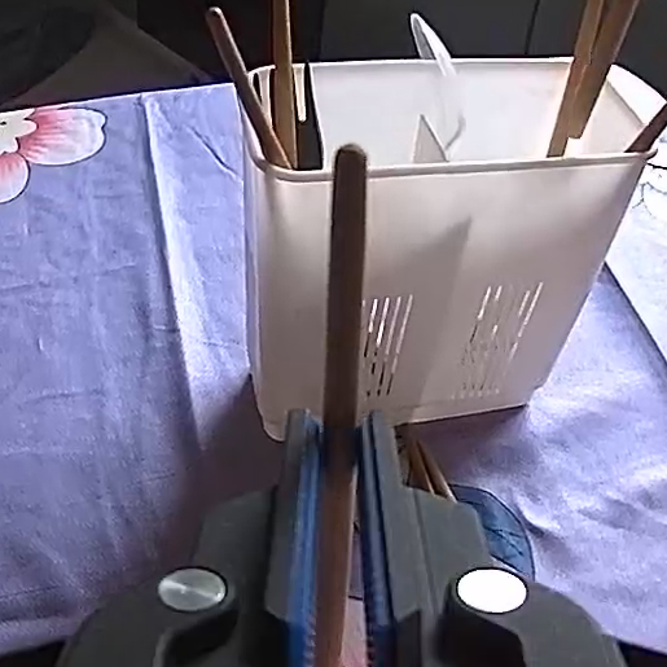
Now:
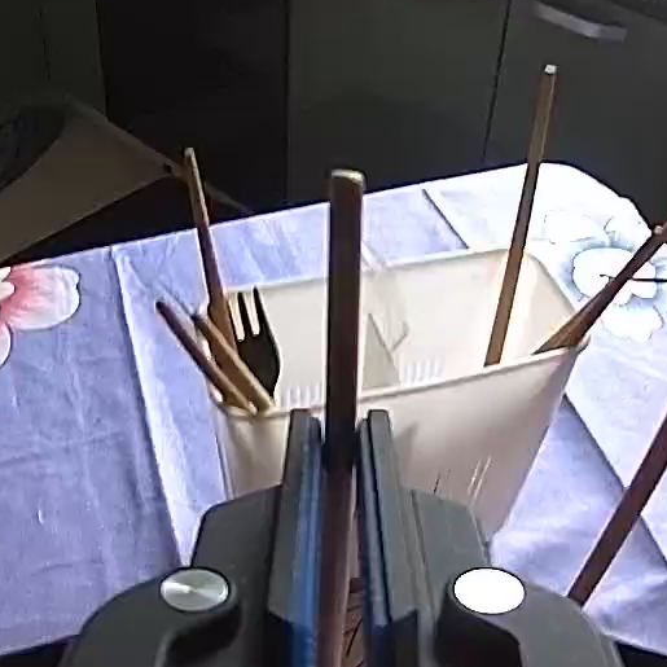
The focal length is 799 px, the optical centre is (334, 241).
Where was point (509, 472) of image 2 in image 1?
[559, 307]
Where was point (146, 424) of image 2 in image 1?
[165, 258]
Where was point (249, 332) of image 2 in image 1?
[294, 115]
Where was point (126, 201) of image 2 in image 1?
hidden
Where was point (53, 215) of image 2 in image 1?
hidden
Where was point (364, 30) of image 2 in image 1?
out of view
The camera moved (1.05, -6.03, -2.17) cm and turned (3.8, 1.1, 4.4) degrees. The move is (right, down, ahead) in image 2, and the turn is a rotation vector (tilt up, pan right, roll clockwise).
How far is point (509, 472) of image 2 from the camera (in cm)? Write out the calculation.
In image 1: (559, 307)
Lens distortion: too large to triangulate
Depth ≈ 33.5 cm
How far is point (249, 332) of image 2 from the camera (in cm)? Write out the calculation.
In image 1: (294, 115)
Lens distortion: small
Without the rotation = (294, 115) rotated by (-3.8, -1.1, -4.4) degrees = (272, 173)
Parallax in y = 173 - 332 = -159 px
Pixels from centre = 173 - 241 = -68 px
Depth = (focal length × move down - pixels from centre × move ahead) / parallax = (799 × (-6.03) - (-68) × (-2.17)) / (-159) = (-4817.97 - 147.56) / (-159) = -4965.53 / (-159) = 31.2 cm
